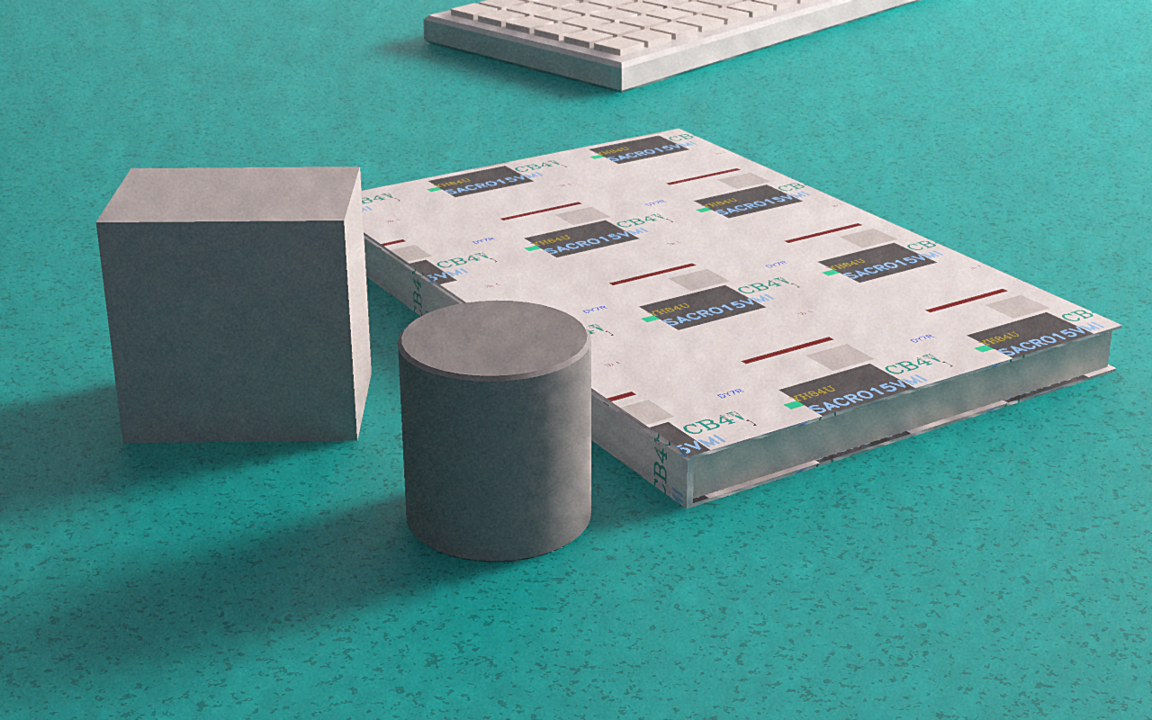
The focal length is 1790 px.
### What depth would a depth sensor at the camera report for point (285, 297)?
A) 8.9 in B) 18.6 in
B

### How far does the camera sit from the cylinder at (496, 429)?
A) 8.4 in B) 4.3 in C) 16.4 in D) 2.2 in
C

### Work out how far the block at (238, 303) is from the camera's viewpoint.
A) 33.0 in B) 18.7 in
B

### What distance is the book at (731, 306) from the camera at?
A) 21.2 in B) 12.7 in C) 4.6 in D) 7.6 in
A

